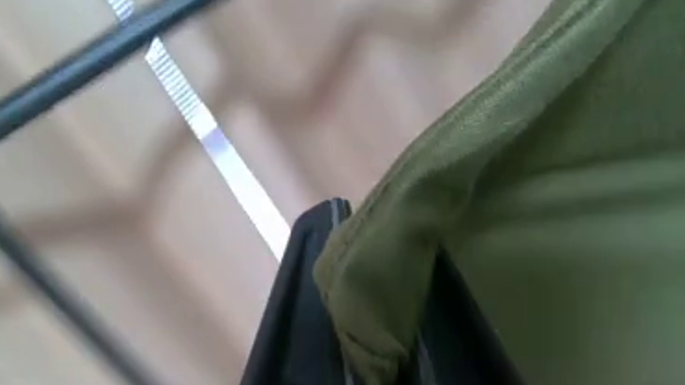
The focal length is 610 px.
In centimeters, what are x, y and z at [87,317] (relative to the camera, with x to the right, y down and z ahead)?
(-20.5, 10.0, 46.8)

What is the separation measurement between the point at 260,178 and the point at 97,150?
17.4 centimetres

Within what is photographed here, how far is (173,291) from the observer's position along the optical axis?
718 mm

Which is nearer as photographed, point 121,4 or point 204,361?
point 121,4

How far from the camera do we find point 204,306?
0.748m

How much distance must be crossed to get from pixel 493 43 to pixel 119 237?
0.469 m

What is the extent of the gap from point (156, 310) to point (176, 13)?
40.0cm

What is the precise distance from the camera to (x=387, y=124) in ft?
2.219

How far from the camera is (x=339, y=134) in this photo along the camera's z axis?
70.7 centimetres

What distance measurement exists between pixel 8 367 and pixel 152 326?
172mm

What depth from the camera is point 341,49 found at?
2.071 ft

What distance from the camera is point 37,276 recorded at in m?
0.443

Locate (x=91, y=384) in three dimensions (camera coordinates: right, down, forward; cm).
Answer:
(-31.9, 24.2, 73.1)

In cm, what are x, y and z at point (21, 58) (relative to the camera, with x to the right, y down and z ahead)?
(-30.6, -12.8, 57.2)

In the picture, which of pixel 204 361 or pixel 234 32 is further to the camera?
pixel 204 361

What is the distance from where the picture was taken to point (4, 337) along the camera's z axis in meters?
0.660

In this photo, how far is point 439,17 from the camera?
67.5 cm

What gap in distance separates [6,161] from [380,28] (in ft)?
1.276

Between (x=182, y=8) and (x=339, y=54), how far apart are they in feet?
0.788

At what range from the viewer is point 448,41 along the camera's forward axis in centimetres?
69.1

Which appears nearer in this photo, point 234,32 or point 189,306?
point 234,32
